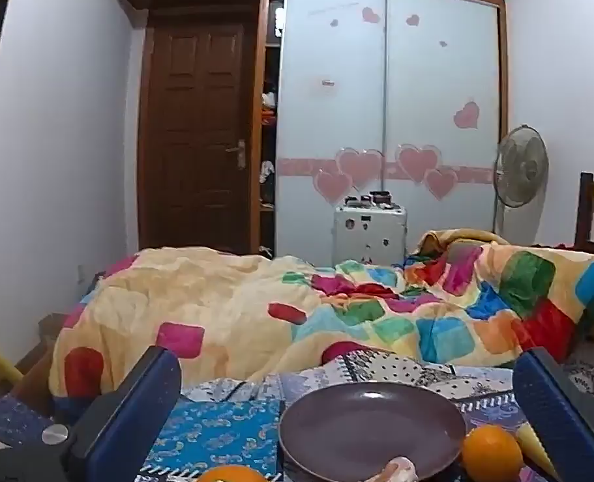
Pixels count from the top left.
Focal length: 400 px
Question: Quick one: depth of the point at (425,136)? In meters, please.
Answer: Looks like 2.215 meters.

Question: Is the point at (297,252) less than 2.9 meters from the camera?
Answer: Yes

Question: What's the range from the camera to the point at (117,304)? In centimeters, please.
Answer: Estimated at 78.5 centimeters.

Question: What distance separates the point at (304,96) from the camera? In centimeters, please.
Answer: Close to 217.5 centimeters.

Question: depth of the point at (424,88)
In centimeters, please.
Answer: The point at (424,88) sits about 216.6 centimeters away.

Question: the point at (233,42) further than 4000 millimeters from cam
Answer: No

